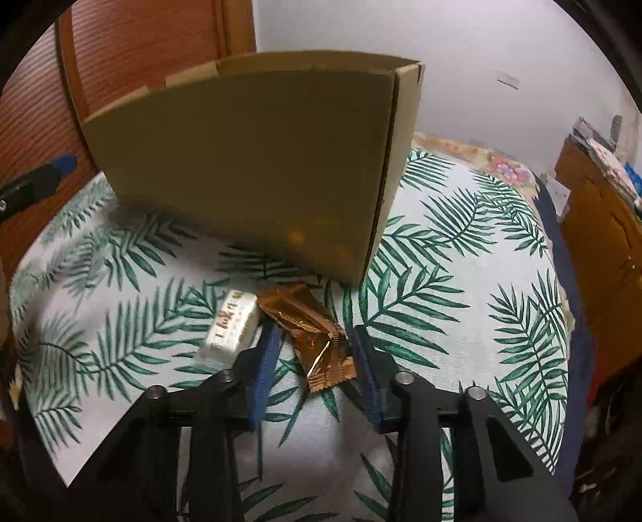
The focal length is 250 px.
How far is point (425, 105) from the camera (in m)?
1.41
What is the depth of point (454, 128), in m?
1.43
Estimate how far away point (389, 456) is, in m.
0.09
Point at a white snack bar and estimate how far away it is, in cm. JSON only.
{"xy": [232, 327], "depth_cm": 12.5}
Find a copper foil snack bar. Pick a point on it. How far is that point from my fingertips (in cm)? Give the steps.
Where the fingertips would meet: at (316, 334), depth: about 12.9 cm
Copper foil snack bar: at (311, 335), depth: about 11.7 cm
Ahead = object depth - fingertip depth = 11.7 - 12.9 = -1.2 cm
Right of the fingertips: about -0.3 cm
Down from the fingertips: about -0.3 cm
Total distance = sqrt(ahead^2 + right^2 + down^2) = sqrt((-1.2)^2 + (-0.3)^2 + (-0.3)^2) = 1.3 cm
